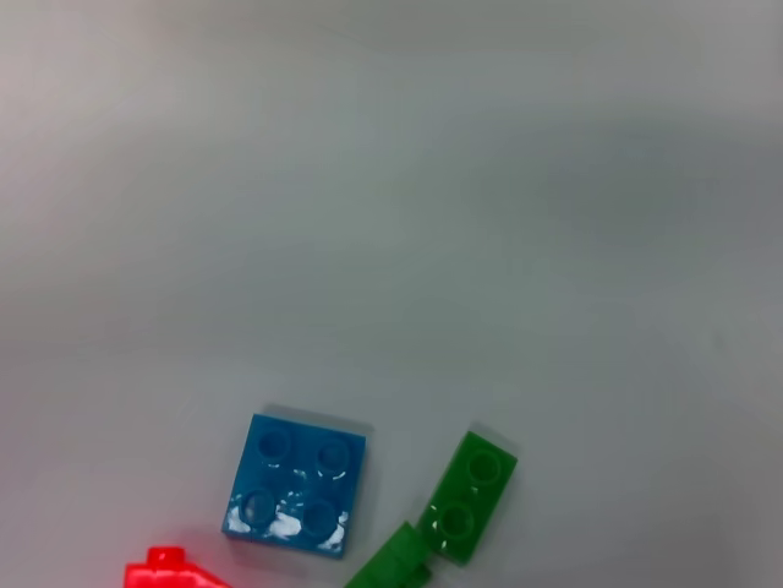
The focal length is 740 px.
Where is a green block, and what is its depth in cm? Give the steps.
Pixel: (453, 523)
Endpoints: (438, 553), (492, 443)
Size in pixels = √((492 − 438)² + (553 − 443)²) = 123 px
True size ≈ 3.2 cm
Distance from the camera = focal length × true size / size in pixels = 740 × 3.2 / 123 = 19.3 cm
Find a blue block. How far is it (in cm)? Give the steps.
Pixel: (297, 472)
Endpoints: (282, 544), (307, 425)
Size in pixels = √((307 − 282)² + (544 − 425)²) = 122 px
True size ≈ 3.0 cm
Distance from the camera = focal length × true size / size in pixels = 740 × 3.0 / 122 = 18.2 cm
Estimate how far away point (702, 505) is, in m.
0.205
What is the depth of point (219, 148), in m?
0.240
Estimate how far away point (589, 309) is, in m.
0.225
